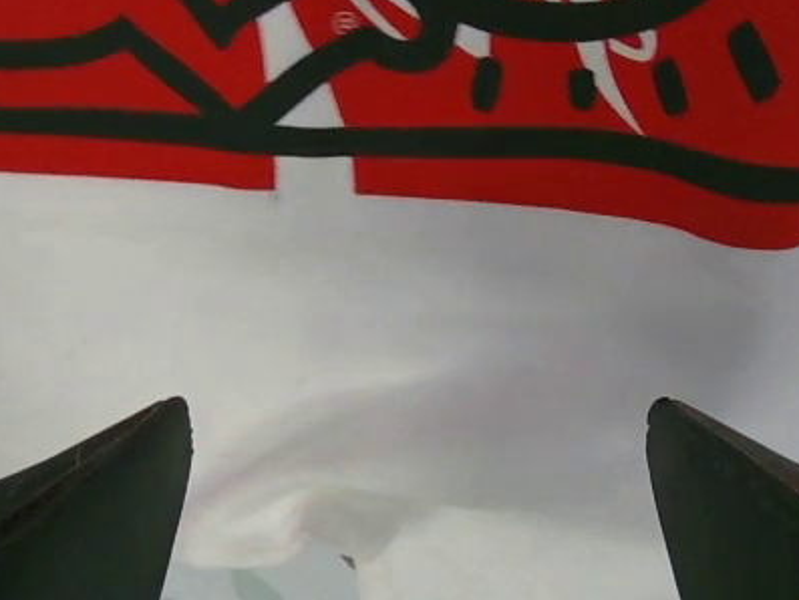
(1) Give me the depth of the white cloth at 419,383.
Solution: Roughly 20.3cm from the viewpoint.
